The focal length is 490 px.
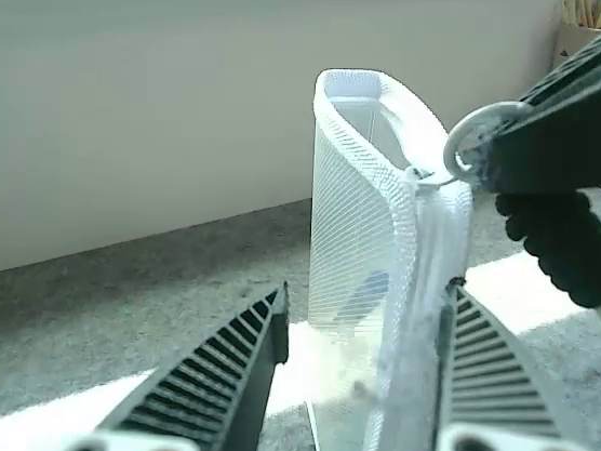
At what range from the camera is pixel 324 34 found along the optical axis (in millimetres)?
484

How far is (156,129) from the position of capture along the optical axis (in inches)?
18.24

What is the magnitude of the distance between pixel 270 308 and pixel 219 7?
1.250 ft

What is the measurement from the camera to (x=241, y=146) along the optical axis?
0.505 m

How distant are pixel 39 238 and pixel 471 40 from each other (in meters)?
0.504

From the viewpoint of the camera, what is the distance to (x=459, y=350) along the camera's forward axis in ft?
0.327

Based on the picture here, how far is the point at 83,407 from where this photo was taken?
323mm

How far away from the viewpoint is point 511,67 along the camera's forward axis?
600 millimetres

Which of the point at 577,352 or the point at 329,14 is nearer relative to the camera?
the point at 577,352

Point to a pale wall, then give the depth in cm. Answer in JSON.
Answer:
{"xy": [120, 127], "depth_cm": 45.0}

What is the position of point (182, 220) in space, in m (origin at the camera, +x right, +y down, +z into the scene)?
(-0.124, -0.006, 0.515)

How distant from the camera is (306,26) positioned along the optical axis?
0.473 meters

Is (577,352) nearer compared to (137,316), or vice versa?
(577,352)

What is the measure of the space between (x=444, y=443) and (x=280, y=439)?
244mm

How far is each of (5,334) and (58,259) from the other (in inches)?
4.12

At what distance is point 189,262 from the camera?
45.8 centimetres

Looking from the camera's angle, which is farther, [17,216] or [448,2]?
[448,2]

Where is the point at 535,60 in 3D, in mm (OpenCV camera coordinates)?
(293, -206, 610)
